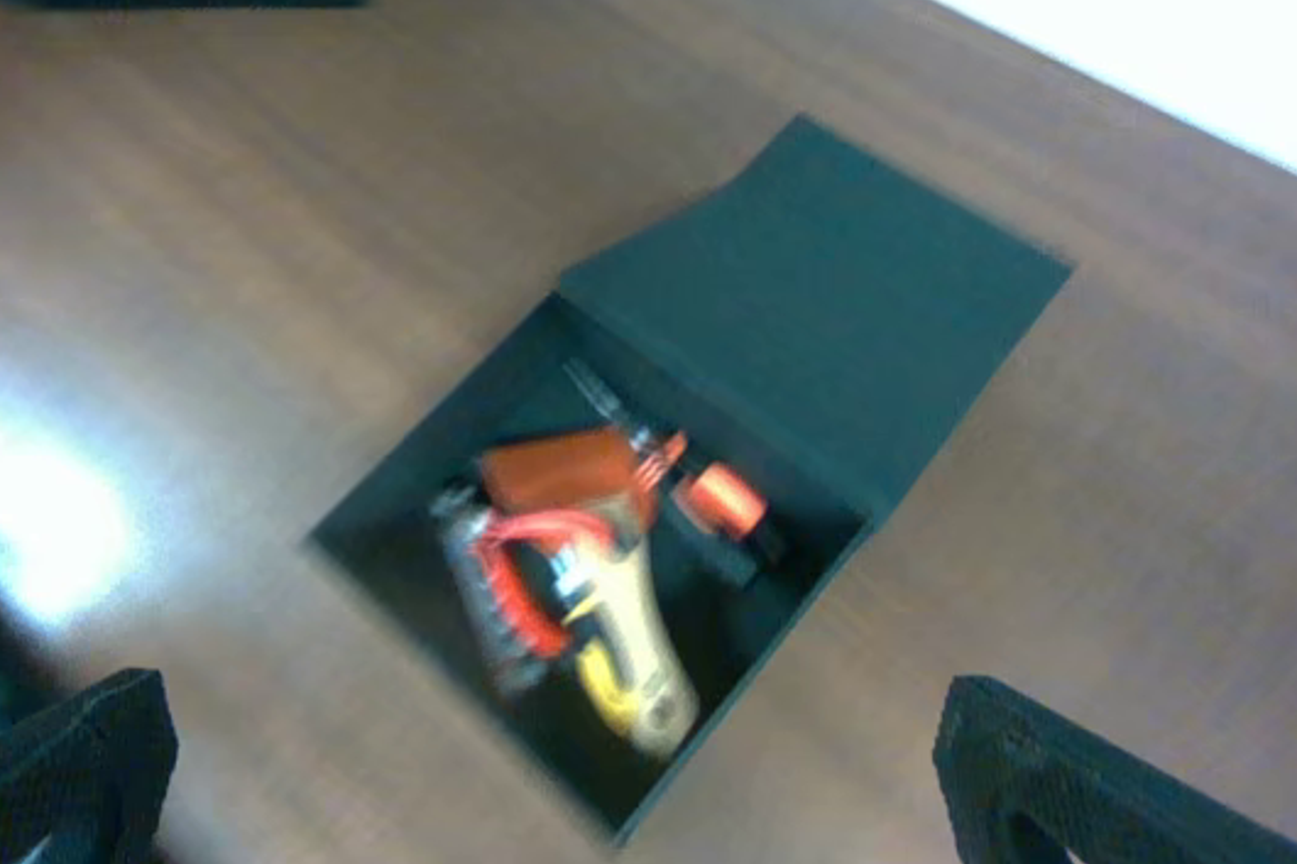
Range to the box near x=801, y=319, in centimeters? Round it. 43 centimeters
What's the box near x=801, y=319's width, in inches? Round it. 8 inches
